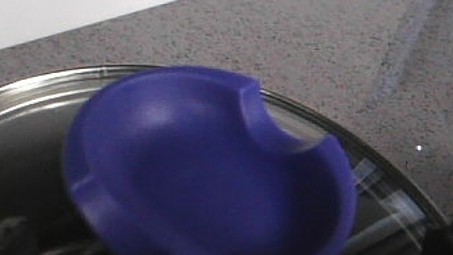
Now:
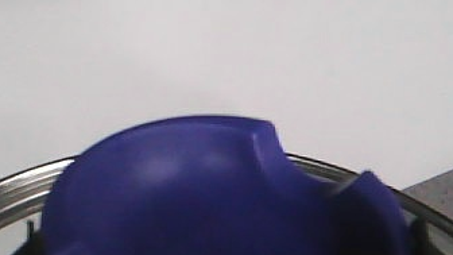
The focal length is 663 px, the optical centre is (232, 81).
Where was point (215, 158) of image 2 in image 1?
moved
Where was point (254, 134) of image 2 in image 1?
moved
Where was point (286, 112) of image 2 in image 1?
out of view
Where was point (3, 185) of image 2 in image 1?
moved
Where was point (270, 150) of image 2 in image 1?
moved
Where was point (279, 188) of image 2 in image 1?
moved
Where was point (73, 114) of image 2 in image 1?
out of view
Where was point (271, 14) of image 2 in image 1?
out of view
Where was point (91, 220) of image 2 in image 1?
on the gripper
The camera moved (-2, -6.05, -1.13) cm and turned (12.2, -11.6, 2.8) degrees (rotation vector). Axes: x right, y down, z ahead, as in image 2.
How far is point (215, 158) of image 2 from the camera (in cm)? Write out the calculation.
Same point in image 1: it moved, so can't triangulate
Depth by eye ~ 13.3 cm
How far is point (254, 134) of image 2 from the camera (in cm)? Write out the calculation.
Same point in image 1: it moved, so can't triangulate
Depth by eye ~ 13.3 cm
